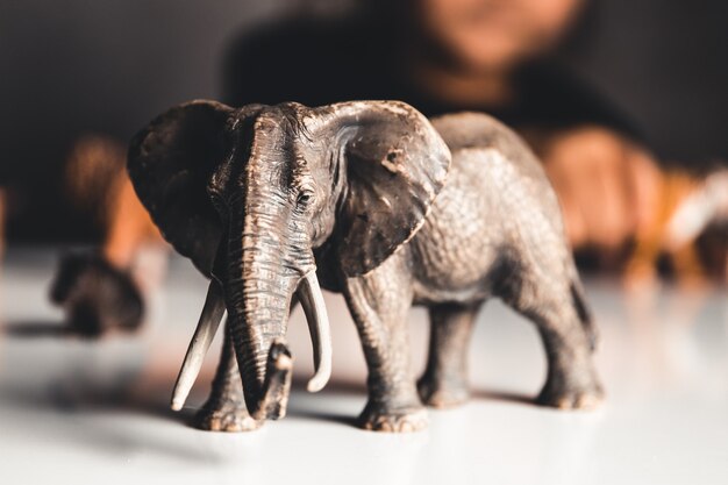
**Question:** Quick check: the toy elephant figurine seen at (358, 248) wider than 9.6 inches? Answer in JSON.
**Answer:** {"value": false}

**Question:** Could you estimate how far the toy elephant figurine seen at (358, 248) is from the camera? Answer in inches. Answer in JSON.
**Answer:** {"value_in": 18.5}

